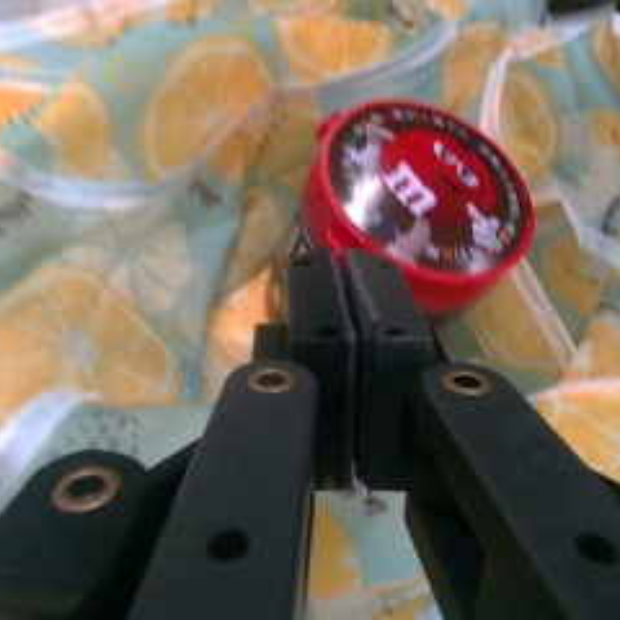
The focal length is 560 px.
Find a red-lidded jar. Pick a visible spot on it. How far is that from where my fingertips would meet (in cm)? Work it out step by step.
Where the fingertips would meet: pixel (324, 285), depth ≈ 10.8 cm
Red-lidded jar: pixel (419, 200), depth ≈ 14.6 cm
Ahead = object depth - fingertip depth = 14.6 - 10.8 = 3.8 cm
Right of the fingertips ≈ 2.6 cm
Down from the fingertips ≈ -2.4 cm
Total distance = √(ahead² + right² + down²) = √(3.8² + 2.6² + (-2.4)²) = 5.2 cm
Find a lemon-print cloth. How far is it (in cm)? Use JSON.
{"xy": [34, 187], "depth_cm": 14.7}
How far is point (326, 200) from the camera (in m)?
0.14
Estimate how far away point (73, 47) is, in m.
0.16
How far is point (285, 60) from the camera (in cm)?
18.5
